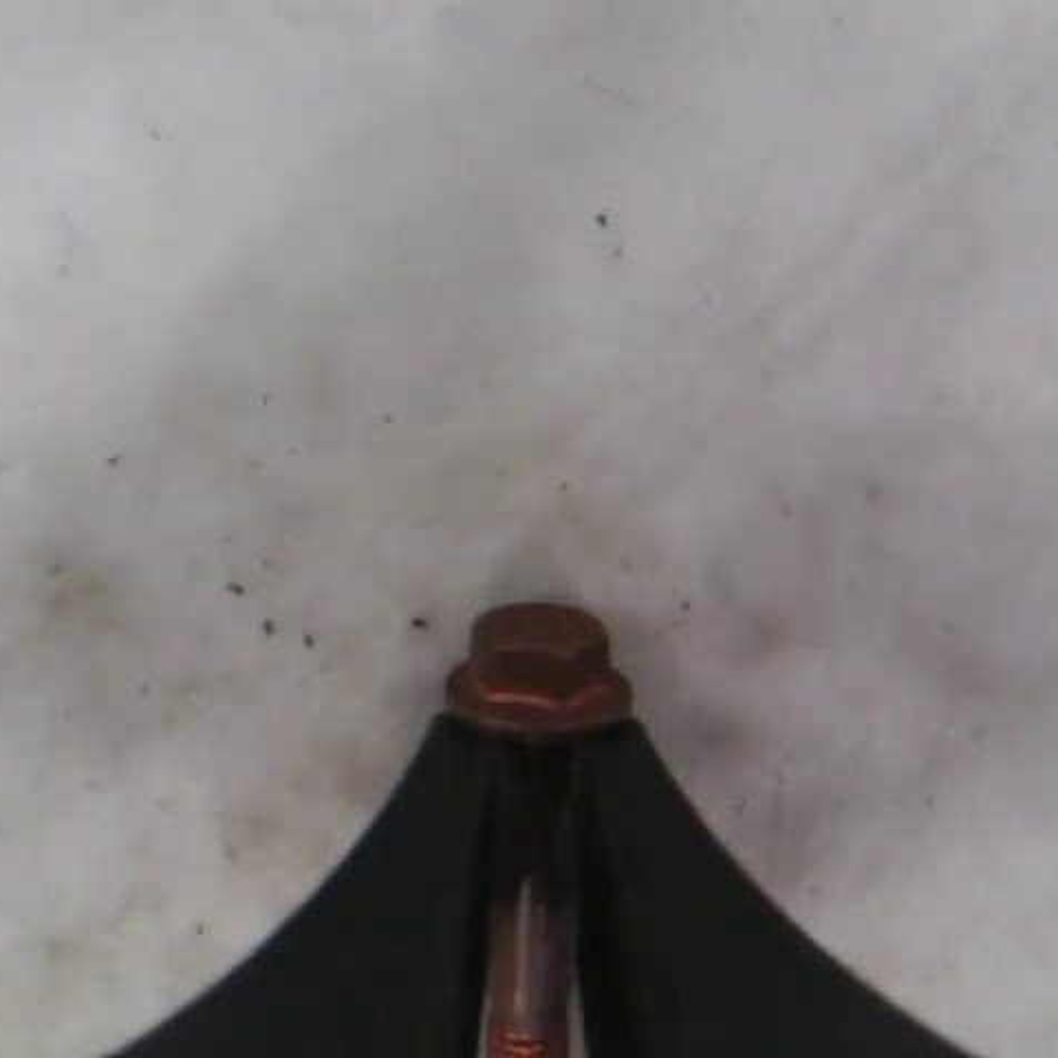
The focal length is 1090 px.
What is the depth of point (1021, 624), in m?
0.134
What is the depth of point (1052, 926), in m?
0.142
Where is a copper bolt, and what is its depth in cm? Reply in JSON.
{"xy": [536, 668], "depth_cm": 11.5}
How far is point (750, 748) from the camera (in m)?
0.133
